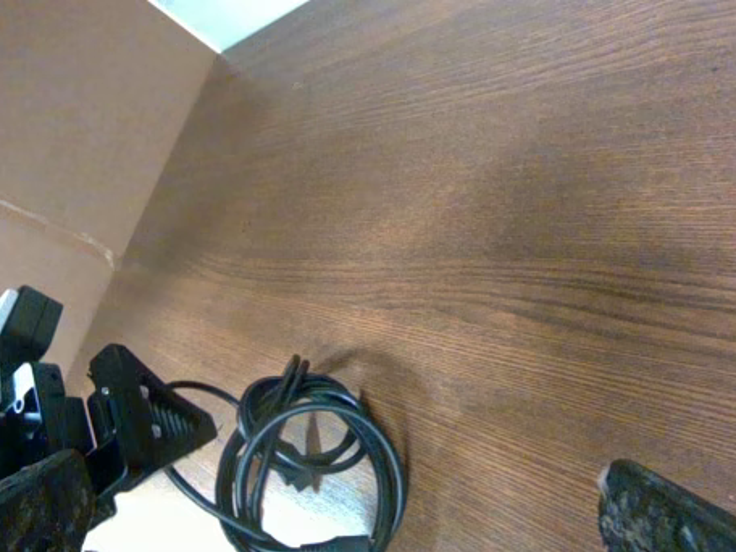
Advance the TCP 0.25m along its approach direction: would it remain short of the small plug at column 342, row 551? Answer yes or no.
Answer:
No.
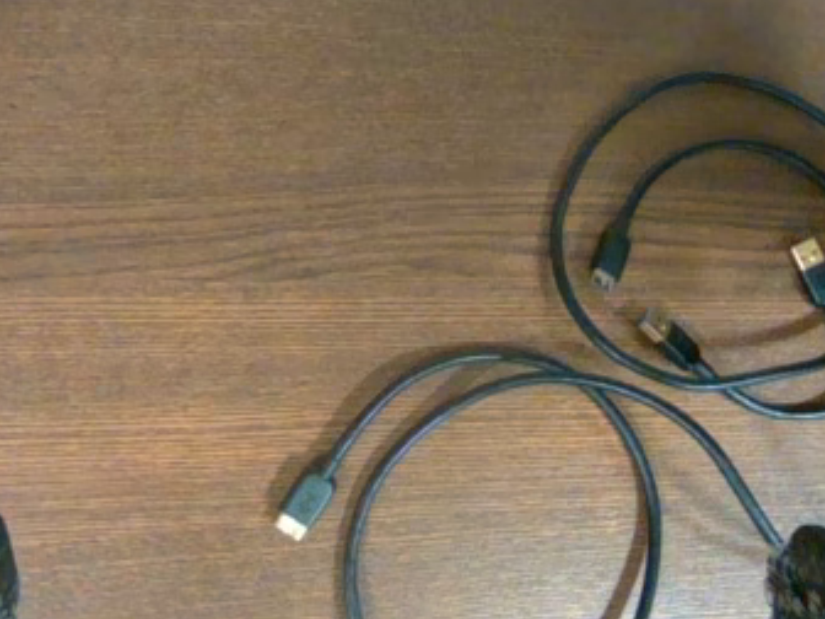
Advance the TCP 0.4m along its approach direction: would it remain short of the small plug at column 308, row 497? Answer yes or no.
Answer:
No.
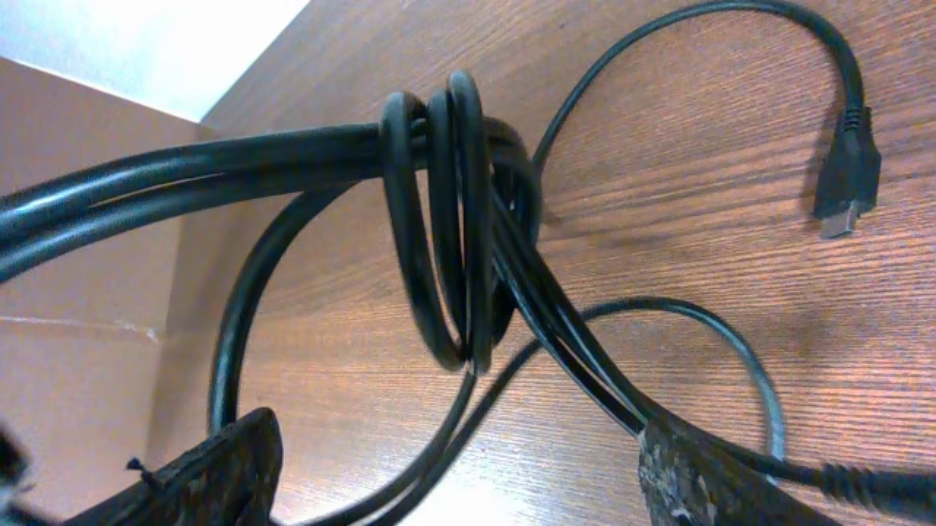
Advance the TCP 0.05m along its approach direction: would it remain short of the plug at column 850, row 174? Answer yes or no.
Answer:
Yes.
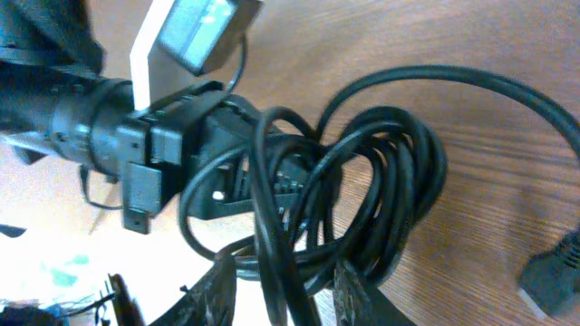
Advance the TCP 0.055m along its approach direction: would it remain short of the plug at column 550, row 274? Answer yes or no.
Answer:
No.
